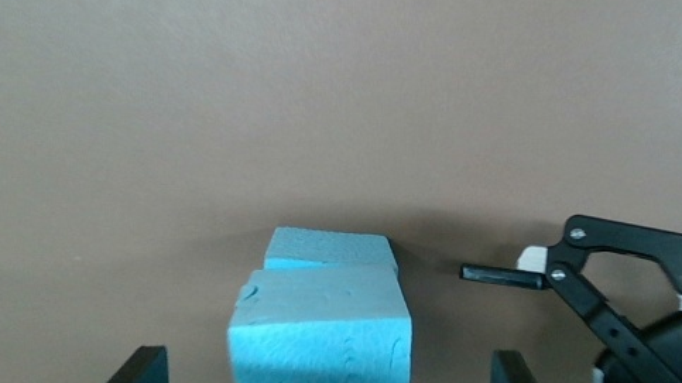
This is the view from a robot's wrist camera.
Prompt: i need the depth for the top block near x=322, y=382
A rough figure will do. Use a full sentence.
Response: The depth of the top block near x=322, y=382 is 17 cm.

